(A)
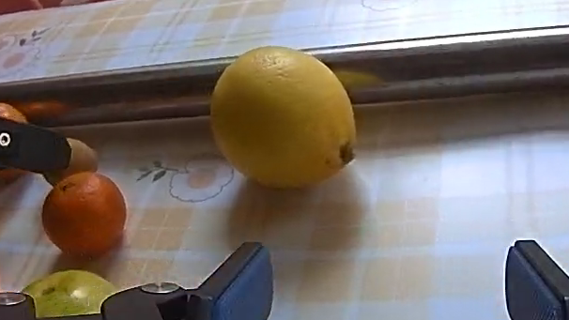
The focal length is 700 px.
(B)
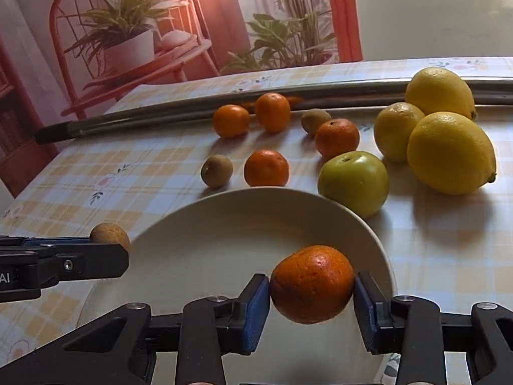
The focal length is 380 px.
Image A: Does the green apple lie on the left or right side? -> Left.
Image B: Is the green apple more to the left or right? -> Right.
